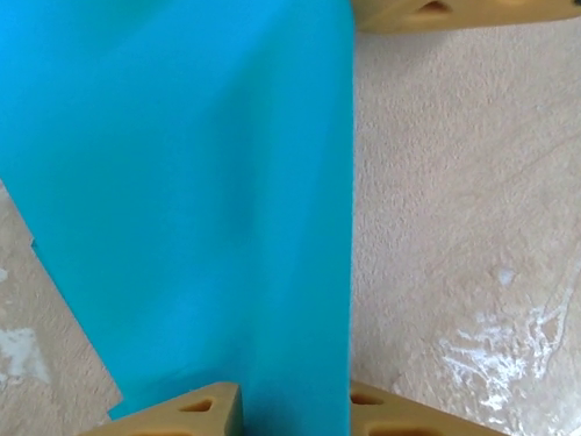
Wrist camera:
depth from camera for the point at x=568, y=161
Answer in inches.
4.3 inches
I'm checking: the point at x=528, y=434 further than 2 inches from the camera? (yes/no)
yes
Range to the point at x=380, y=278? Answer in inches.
4.0 inches
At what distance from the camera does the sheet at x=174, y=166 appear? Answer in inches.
4.1 inches
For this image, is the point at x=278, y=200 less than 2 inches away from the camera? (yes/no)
no
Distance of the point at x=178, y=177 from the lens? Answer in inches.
4.1 inches
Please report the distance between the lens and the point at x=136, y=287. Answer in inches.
3.9 inches
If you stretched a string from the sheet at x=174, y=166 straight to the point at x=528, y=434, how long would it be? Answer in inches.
3.8 inches
